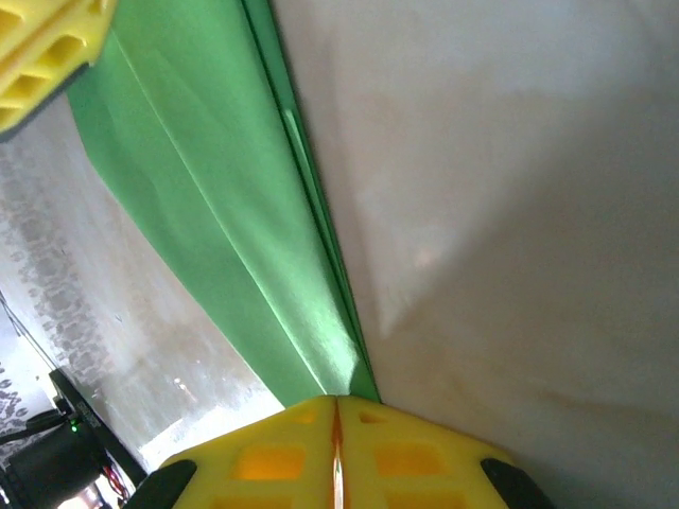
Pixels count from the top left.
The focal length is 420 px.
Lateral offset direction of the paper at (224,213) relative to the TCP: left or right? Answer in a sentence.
It's left for the paper at (224,213).
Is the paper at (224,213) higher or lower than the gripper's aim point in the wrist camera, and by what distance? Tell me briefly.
Target offset 4.1 cm up.
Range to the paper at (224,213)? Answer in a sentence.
It's about 9.2 cm away.
